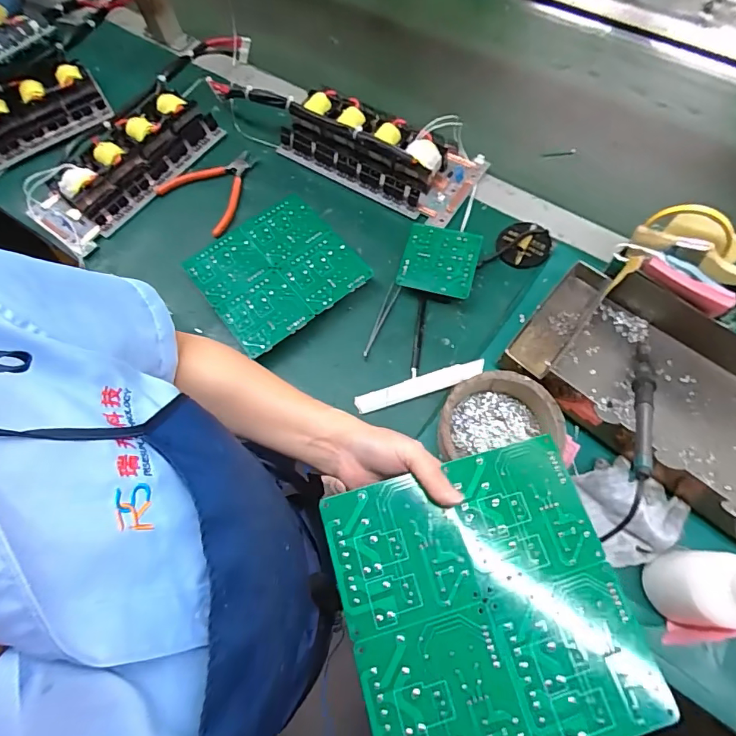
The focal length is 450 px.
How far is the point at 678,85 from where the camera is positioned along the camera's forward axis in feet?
2.310

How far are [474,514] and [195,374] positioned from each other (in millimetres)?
246

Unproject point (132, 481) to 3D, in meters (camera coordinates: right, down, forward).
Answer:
(-0.119, 0.058, 0.229)

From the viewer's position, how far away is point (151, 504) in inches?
9.13

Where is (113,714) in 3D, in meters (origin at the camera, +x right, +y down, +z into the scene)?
(-0.103, 0.140, 0.182)

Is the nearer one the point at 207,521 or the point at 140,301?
the point at 207,521

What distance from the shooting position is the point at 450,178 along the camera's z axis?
649 mm

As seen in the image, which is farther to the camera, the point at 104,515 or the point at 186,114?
the point at 186,114

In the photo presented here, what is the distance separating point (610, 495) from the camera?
44.7 centimetres

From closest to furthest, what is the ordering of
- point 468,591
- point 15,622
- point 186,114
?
point 15,622, point 468,591, point 186,114

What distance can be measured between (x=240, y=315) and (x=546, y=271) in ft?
1.297

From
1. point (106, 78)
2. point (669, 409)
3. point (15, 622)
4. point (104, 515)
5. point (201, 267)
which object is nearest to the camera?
point (15, 622)

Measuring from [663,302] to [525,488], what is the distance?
1.143ft

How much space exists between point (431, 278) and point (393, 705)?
43.7cm

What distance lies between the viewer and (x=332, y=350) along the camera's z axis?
22.23 inches

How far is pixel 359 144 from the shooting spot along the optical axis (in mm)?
643

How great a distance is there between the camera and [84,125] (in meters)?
0.704

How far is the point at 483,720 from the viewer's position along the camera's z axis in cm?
27.6

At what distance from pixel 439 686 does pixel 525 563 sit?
0.311 ft

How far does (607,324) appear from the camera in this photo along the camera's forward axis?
546mm

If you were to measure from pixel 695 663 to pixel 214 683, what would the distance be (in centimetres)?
45.2

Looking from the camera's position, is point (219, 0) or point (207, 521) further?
point (219, 0)

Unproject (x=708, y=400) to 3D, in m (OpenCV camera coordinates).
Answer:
(0.382, 0.037, 0.506)
